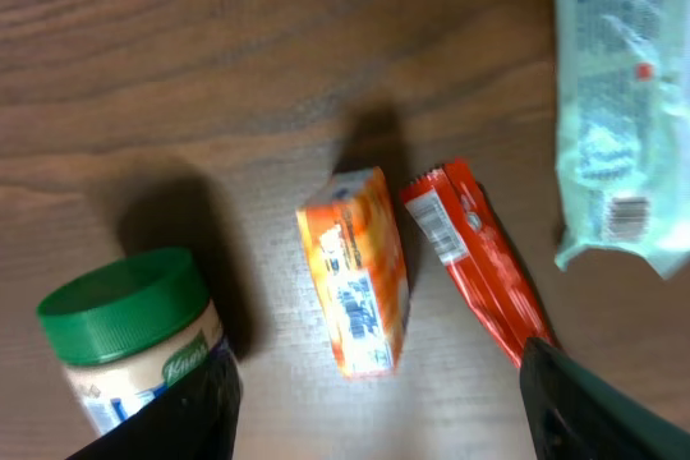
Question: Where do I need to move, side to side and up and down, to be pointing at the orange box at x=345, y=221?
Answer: 8 mm to the left and 13 mm up

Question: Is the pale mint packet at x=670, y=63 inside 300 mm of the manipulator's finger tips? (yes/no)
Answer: yes

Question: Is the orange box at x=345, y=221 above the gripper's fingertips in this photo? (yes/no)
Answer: yes

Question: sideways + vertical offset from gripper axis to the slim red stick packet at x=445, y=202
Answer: 34 mm to the right and 3 mm up

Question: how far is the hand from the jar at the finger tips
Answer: 118 mm

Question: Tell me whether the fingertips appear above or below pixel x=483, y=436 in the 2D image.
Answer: above

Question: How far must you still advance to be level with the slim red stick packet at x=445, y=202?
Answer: 107 mm

